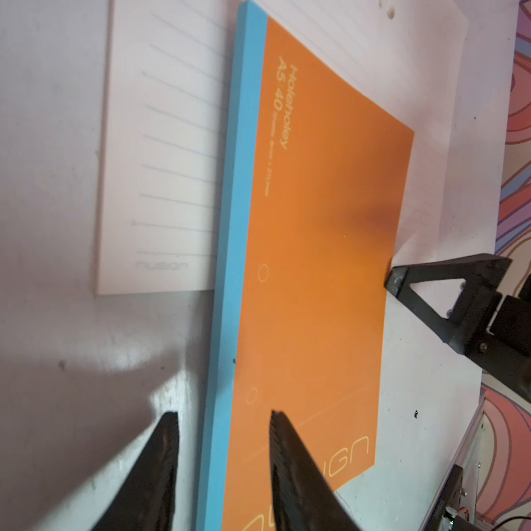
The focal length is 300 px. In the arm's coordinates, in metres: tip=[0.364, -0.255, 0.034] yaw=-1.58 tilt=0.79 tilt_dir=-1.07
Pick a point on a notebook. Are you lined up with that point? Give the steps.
Notebook: at (389, 47)
Spot straight below the gripper: (189, 404)
Offset right in the image ≈ 0.138 m
Offset up in the image ≈ 0.156 m
Image right, in the arm's axes = (cos(yaw), sin(yaw)) = (cos(-1.58), sin(-1.58)) = (-0.009, -1.000)
Image up, in the arm's axes = (-sin(yaw), cos(yaw)) = (1.000, -0.009)
Move = offset right * image right + offset up * image up = 0.138 * (-0.009, -1.000) + 0.156 * (1.000, -0.009) = (0.155, -0.139) m
New position = tip + move = (0.364, -0.255) + (0.155, -0.139) = (0.519, -0.394) m
Distance to move = sqrt(0.155^2 + (-0.139)^2) = 0.208 m
Lined up (within 0.02 m)? 0.208 >= 0.02, so no
